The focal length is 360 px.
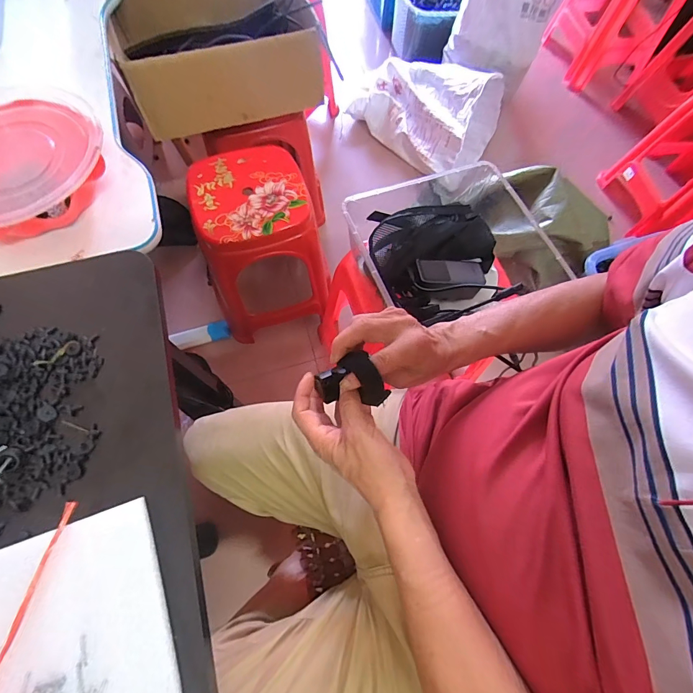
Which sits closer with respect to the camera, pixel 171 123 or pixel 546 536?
pixel 546 536

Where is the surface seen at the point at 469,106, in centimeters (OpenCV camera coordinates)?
(44.2, -86.6, 130.0)

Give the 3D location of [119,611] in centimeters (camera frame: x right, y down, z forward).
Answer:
(-16.7, 19.5, 26.5)

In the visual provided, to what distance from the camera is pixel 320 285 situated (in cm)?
102.4

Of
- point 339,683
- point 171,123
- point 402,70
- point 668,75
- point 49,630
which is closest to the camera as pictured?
point 49,630

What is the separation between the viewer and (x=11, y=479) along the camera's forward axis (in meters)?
0.304

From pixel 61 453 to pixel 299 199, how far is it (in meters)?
0.684

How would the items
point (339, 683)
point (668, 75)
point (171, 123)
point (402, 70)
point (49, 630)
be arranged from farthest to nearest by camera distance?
point (668, 75), point (402, 70), point (171, 123), point (339, 683), point (49, 630)

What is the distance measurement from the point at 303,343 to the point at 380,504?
2.943 ft

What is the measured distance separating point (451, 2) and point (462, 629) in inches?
85.63

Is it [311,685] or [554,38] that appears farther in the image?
[554,38]

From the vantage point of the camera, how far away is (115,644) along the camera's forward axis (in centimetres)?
25.8

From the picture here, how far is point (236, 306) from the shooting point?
0.995m

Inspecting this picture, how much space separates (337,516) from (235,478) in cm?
16.5

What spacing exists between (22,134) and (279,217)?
1.403 ft

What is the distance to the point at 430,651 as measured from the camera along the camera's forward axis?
269 mm

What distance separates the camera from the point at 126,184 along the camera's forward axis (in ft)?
1.790

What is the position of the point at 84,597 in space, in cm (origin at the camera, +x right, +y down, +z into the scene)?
(-19.4, 18.6, 26.7)

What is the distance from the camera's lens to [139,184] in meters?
0.549

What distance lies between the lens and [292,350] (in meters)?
1.171

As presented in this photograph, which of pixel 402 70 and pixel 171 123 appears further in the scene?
pixel 402 70

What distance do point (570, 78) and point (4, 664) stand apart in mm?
2600

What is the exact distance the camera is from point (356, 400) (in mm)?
348
